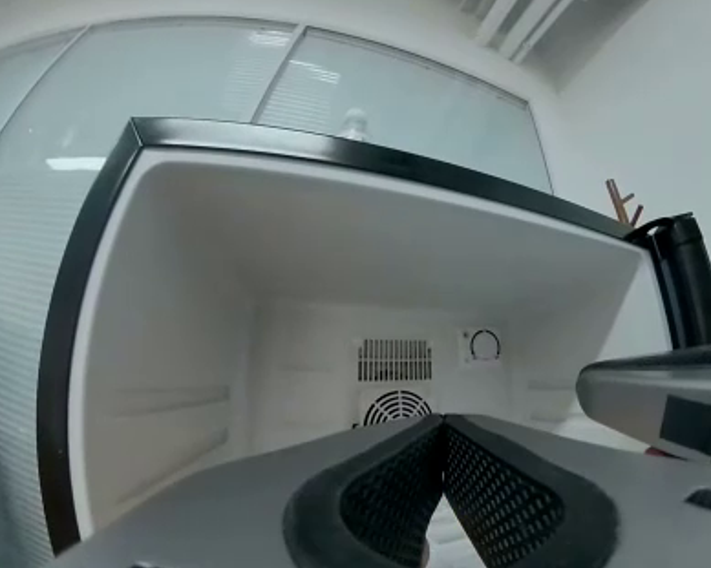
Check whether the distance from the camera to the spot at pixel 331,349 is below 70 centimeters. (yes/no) yes
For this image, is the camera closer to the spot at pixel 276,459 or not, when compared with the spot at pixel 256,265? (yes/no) yes
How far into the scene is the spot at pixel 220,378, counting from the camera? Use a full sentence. Seen from the camera, the spot at pixel 220,378 lies at a depth of 23.5 centimeters.
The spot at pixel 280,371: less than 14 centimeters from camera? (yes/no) no
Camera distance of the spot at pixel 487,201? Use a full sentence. From the viewpoint of this photo, the spot at pixel 487,201 is 14.0 centimeters away.
